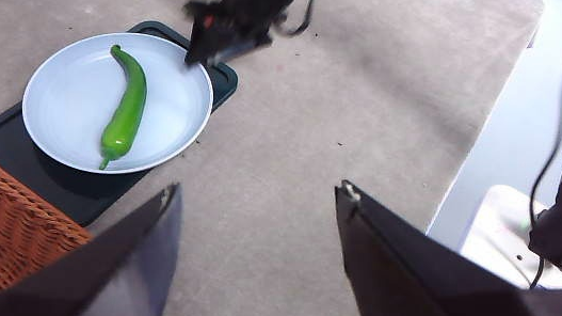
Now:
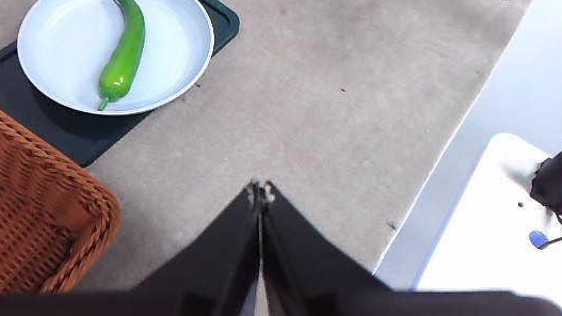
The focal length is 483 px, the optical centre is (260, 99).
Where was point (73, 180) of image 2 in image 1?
[73, 241]
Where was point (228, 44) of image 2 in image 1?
[227, 100]
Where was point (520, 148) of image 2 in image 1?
[517, 200]
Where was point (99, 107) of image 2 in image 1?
[100, 166]
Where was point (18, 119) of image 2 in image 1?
[21, 180]
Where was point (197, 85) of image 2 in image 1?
[197, 142]
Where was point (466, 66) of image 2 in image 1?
[460, 119]
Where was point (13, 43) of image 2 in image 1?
[18, 104]
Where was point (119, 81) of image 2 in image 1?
[121, 140]
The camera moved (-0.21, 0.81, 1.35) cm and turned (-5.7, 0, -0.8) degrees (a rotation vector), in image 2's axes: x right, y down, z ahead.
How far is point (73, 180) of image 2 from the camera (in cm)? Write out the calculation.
Match in image 1: (73, 241)
Lens distortion: small
Without the rotation = (73, 241) rotated by (5.7, 0, 0.8) degrees = (76, 188)
Parallax in y = 188 − 180 = 8 px, too small to triangulate
Depth ≈ 39.4 cm
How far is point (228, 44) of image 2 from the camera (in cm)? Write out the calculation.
Match in image 1: (227, 100)
Lens distortion: small
Without the rotation = (227, 100) rotated by (5.7, 0, 0.8) degrees = (227, 51)
Parallax in y = 51 − 44 = 7 px, too small to triangulate
Depth ≈ 57.2 cm
